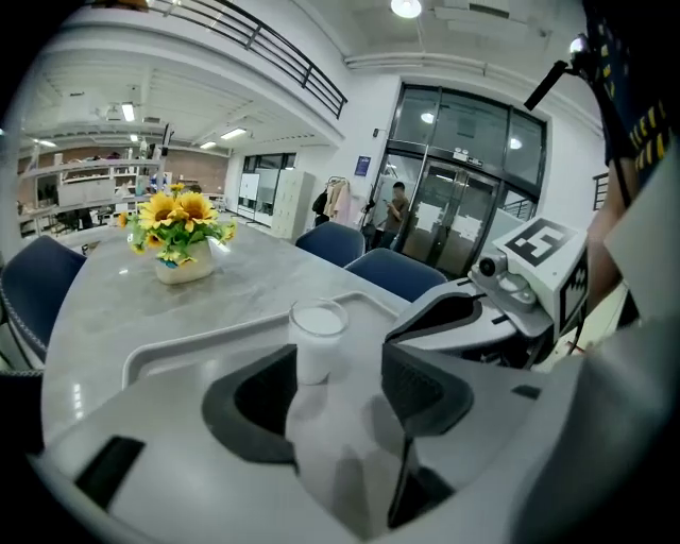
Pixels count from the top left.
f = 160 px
1. is the spot at pixel (405, 155) further away than 6 m from cam
Format: JSON
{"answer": false}
2. Depth comparison between the spot at pixel (217, 196) and the spot at pixel (409, 177): which is farther? Format: JSON
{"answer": "spot at pixel (217, 196)"}
3. Could you estimate how far the spot at pixel (334, 180) is from the camera (m)? Format: JSON
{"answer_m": 3.23}
4. If I'm looking through this camera, how far away is the spot at pixel (303, 267) (m)? Format: JSON
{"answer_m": 0.46}
5. How far is the spot at pixel (243, 316) from where the picture was taken (m)? Format: JSON
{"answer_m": 0.23}
6. Estimate how far from the lens the spot at pixel (429, 163) is. Use m. Format: JSON
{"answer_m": 2.77}
7. If you stretched a string from the spot at pixel (405, 155) straight to the spot at pixel (429, 163), how long would it be (m)? Format: JSON
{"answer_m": 0.56}
